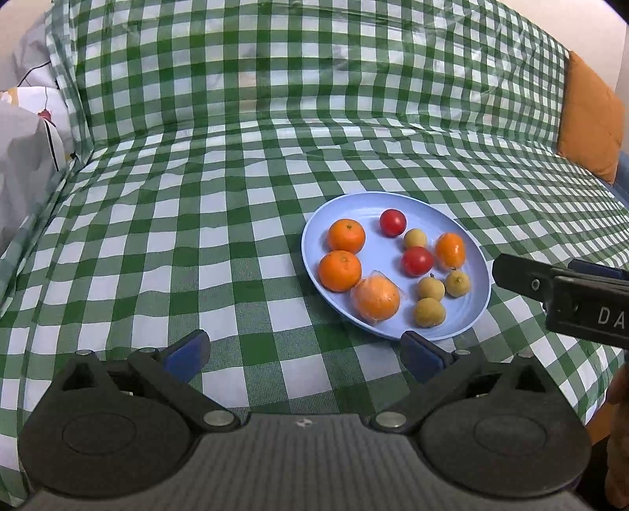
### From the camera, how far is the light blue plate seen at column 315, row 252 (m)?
About 0.282 m

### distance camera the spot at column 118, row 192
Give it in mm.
About 345 mm

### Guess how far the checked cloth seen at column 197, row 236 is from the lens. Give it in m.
About 0.307 m

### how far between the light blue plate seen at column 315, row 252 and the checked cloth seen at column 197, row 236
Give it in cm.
About 13.3 cm

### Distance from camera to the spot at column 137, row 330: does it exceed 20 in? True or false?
False

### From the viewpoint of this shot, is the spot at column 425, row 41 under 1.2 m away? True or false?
True

